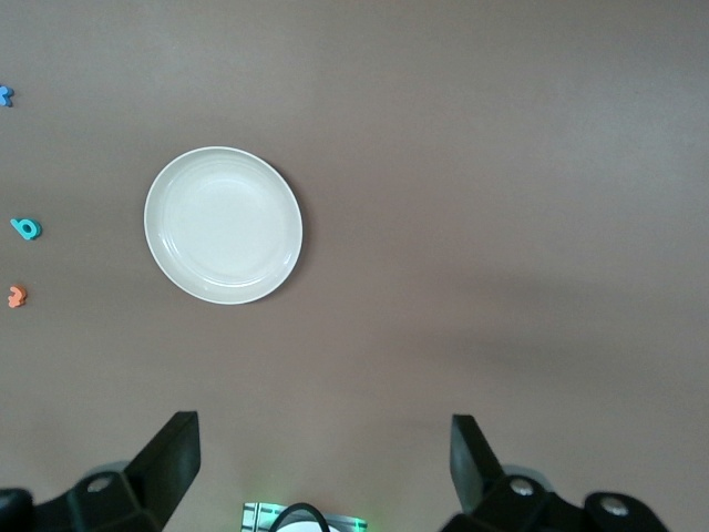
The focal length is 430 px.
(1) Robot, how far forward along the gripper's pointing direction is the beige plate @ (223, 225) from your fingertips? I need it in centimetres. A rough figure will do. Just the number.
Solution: 40
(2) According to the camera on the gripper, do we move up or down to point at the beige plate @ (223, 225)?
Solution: up
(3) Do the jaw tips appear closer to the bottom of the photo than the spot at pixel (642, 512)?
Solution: no
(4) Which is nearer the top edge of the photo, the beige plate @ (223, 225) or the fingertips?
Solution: the beige plate @ (223, 225)
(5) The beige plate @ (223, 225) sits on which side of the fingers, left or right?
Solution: left
